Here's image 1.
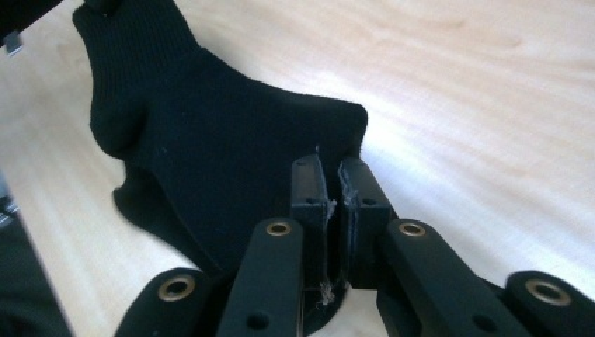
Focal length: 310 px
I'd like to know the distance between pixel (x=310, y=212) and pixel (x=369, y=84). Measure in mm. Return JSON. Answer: {"answer_mm": 179}
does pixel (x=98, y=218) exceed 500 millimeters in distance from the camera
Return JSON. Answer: {"answer": false}
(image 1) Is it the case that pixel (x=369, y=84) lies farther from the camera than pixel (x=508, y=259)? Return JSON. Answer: {"answer": true}
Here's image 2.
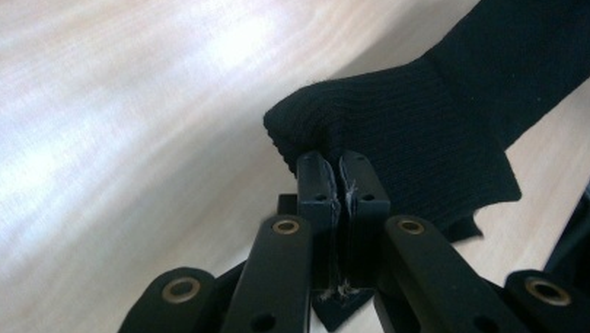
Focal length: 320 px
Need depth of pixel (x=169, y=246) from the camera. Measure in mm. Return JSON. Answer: {"answer_mm": 161}
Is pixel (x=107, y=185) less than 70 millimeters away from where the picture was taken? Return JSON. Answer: {"answer": false}
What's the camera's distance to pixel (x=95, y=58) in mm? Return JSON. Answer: {"answer_mm": 167}
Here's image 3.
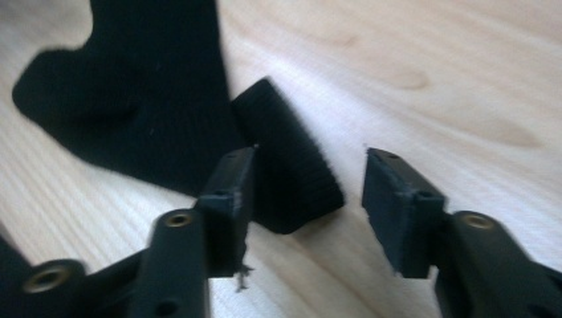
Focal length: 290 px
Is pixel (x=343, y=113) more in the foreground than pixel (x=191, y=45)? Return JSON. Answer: {"answer": true}
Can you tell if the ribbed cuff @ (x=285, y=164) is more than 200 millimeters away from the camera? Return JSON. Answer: {"answer": false}
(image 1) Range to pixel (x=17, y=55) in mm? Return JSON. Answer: {"answer_mm": 383}
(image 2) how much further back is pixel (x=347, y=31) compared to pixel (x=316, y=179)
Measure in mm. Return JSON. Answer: {"answer_mm": 139}
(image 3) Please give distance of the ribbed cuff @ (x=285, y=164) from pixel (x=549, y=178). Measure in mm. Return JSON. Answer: {"answer_mm": 107}
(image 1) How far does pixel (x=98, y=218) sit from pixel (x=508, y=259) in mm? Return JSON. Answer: {"answer_mm": 277}
